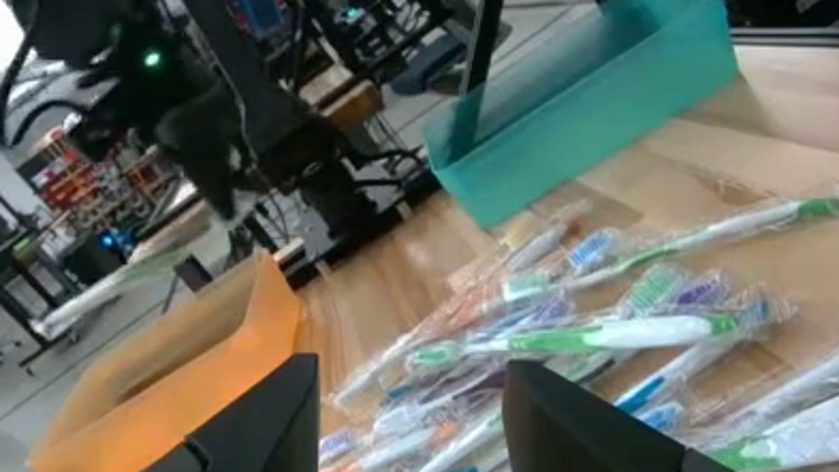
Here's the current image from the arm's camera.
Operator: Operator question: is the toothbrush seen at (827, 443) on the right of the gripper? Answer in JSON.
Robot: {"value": true}
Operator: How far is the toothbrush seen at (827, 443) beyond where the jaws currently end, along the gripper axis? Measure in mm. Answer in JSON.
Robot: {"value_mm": 113}
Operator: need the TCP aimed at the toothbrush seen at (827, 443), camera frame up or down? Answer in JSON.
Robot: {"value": "down"}
